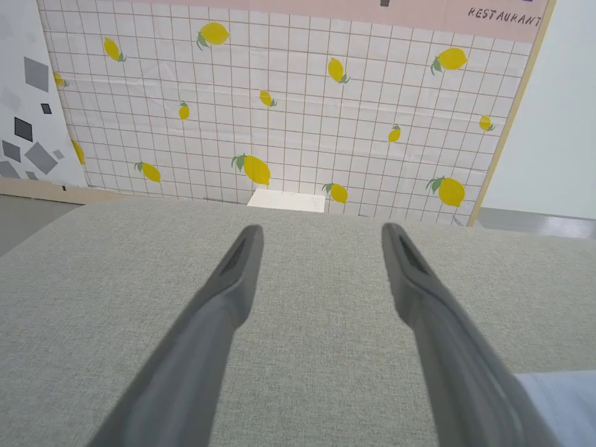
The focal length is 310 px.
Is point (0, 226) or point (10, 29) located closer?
point (10, 29)

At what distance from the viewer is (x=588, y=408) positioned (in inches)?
7.24

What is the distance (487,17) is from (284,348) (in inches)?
33.05

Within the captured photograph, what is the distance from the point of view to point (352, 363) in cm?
22.0

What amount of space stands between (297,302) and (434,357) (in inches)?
7.92

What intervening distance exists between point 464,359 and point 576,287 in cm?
34.7

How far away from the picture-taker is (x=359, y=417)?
19.0 centimetres

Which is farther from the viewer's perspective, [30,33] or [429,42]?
[30,33]

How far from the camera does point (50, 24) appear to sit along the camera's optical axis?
760 mm

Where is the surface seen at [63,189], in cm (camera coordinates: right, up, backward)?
(-81.6, 11.9, -106.0)

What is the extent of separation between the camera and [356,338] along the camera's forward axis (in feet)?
0.783

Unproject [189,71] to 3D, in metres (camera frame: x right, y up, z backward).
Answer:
(-0.285, 0.402, -0.787)

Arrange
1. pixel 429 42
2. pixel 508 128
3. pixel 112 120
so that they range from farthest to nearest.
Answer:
1. pixel 112 120
2. pixel 508 128
3. pixel 429 42

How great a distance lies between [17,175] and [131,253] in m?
1.107

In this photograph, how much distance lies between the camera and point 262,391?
203 mm

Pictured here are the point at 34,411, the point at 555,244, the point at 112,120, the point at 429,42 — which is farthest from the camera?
the point at 112,120

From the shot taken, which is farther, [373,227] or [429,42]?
[429,42]

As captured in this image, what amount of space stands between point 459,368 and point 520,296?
285 millimetres

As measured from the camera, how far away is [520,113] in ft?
2.888

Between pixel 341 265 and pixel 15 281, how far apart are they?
316 millimetres

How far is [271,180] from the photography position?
0.931 meters

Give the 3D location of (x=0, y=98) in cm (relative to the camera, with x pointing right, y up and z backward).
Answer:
(-89.9, 37.8, -89.1)

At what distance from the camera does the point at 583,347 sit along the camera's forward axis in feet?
0.769
